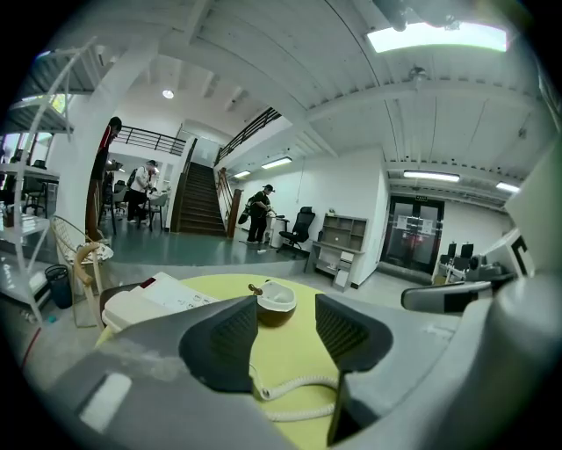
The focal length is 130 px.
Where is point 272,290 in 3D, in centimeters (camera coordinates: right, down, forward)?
(-2.6, 14.6, 28.8)

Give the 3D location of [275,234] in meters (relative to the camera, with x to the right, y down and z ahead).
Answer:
(-0.198, 0.161, 3.045)

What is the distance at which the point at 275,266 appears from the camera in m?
2.045

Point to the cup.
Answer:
(275, 301)

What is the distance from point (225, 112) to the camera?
4.851 m

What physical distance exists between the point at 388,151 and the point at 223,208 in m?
4.488

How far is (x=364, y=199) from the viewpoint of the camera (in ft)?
6.995

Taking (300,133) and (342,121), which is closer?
(342,121)

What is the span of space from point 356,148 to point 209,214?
12.643ft

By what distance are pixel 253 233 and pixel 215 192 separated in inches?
92.01

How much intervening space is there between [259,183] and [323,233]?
2858mm

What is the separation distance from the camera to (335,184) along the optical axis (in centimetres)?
253.6

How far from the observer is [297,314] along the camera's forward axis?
0.299 m

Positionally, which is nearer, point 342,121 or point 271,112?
point 342,121

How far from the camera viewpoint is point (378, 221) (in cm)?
235.9

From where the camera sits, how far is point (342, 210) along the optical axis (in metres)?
2.399

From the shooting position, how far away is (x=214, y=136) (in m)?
5.374

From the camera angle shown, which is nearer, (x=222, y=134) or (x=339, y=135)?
(x=339, y=135)
